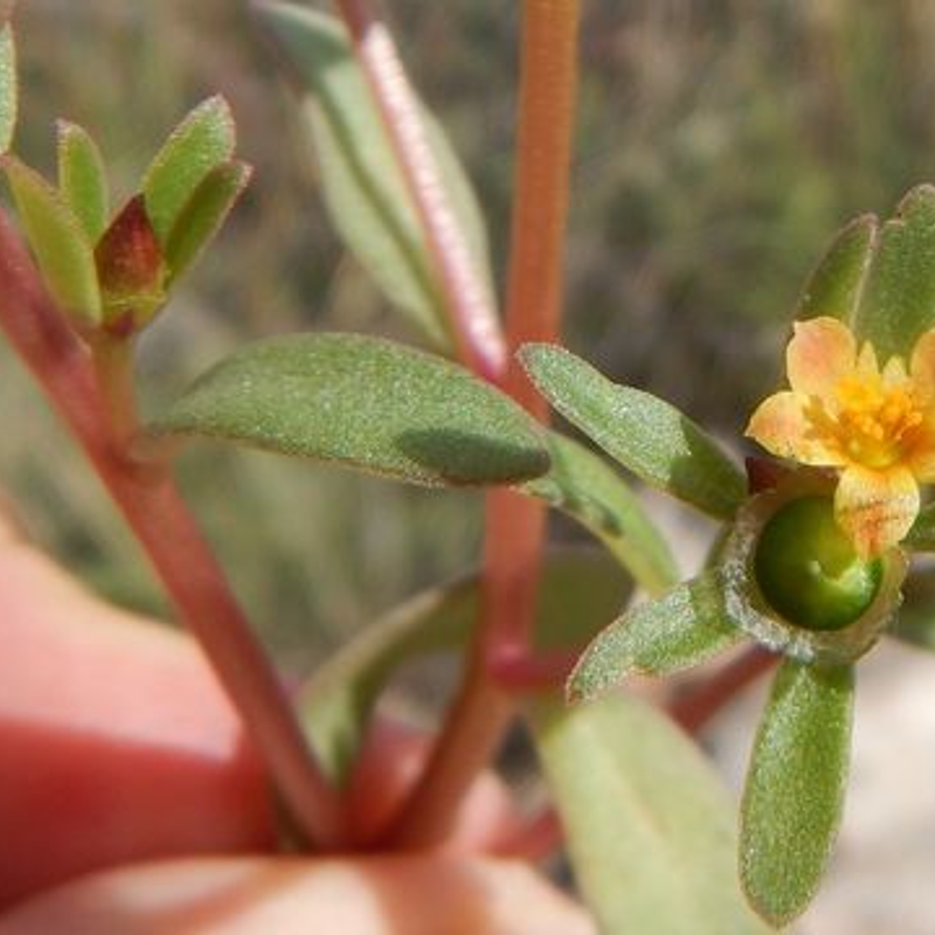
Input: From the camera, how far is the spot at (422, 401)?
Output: 12.9 cm
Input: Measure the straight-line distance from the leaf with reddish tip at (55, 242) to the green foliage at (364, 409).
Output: 1.5 cm
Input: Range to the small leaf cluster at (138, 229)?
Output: 12.8 cm
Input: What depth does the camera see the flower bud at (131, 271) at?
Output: 12.9 cm
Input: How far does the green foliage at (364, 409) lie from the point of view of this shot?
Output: 13.0 cm
